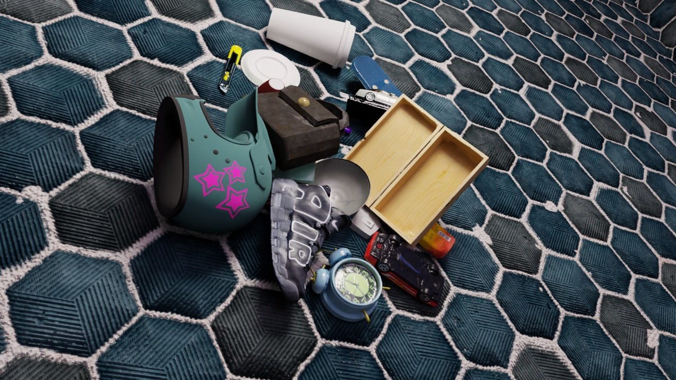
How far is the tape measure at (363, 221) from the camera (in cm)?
105.9
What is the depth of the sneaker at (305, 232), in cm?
90.2
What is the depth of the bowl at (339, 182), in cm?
103.7
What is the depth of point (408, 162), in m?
1.036
